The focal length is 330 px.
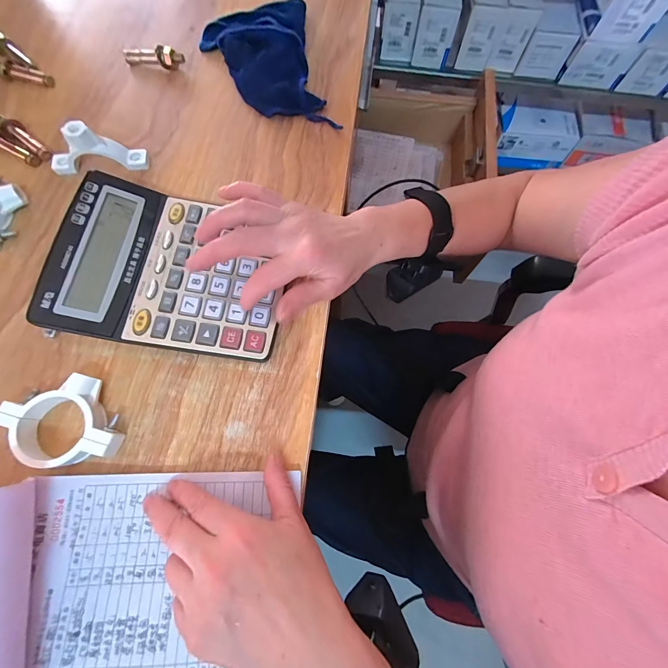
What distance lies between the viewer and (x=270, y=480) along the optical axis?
0.232 metres

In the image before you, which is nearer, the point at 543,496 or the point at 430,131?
the point at 543,496

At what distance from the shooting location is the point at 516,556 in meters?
0.201

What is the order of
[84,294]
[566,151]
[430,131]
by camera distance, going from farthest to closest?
[566,151] → [430,131] → [84,294]

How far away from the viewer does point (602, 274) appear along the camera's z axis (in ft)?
0.722

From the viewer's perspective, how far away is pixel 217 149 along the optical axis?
1.151 feet

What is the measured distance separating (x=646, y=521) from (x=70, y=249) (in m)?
0.403

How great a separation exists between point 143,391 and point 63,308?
84 mm

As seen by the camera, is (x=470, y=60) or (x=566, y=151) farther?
(x=566, y=151)

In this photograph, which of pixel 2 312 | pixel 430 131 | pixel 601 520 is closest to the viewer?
pixel 601 520

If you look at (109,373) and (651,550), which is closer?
(651,550)

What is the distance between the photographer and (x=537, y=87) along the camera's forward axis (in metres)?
0.712

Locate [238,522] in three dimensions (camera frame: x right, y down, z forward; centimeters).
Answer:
(-5.8, 11.6, 20.2)

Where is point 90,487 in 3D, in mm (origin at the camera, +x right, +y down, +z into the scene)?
(-177, 113, 243)

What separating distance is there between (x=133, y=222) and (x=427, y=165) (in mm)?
593

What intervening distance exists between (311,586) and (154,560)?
12.1 cm

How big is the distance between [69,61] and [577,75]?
34.54 inches

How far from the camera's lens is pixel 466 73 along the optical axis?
0.704m

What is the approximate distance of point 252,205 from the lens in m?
0.245

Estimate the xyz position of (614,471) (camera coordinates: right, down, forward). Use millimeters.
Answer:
(147, 72, 167)

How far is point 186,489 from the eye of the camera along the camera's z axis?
0.232m

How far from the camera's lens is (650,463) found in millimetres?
155

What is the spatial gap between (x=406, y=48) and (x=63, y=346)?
2.622 ft
